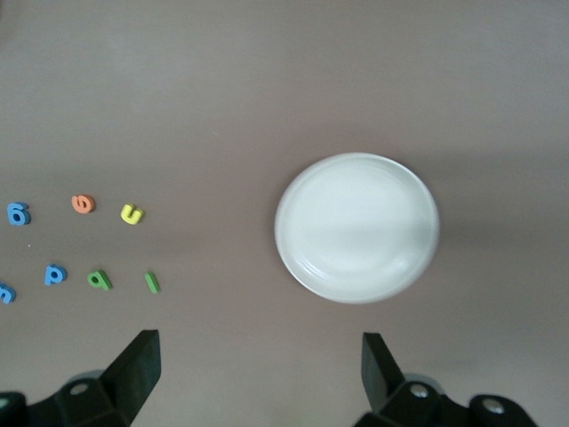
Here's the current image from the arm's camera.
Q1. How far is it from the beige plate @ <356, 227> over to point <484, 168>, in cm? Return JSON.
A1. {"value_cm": 17.1}

